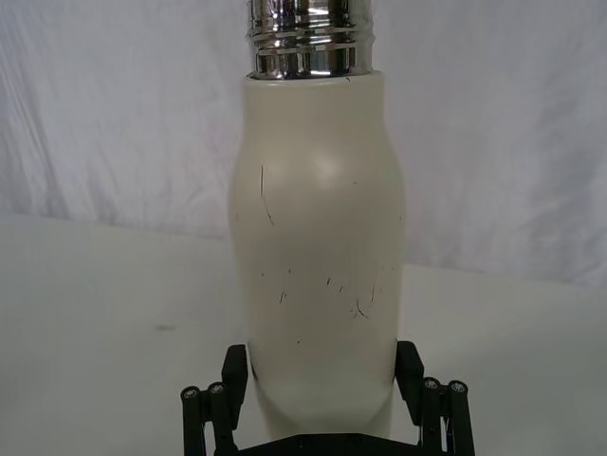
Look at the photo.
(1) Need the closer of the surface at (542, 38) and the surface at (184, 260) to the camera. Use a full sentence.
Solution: Of the surface at (542, 38) and the surface at (184, 260), the one in front from the camera's view is the surface at (542, 38).
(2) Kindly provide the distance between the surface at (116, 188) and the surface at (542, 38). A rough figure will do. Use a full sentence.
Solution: The actual distance between the surface at (116, 188) and the surface at (542, 38) is close to 58cm.
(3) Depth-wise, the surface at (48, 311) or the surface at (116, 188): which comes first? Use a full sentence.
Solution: Comparing the surface at (48, 311) and the surface at (116, 188), the smaller distance from the camera belongs to the surface at (48, 311).
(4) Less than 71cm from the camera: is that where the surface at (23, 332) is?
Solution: yes
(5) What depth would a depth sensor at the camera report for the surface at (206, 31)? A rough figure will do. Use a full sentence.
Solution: The surface at (206, 31) is at a depth of 43cm.
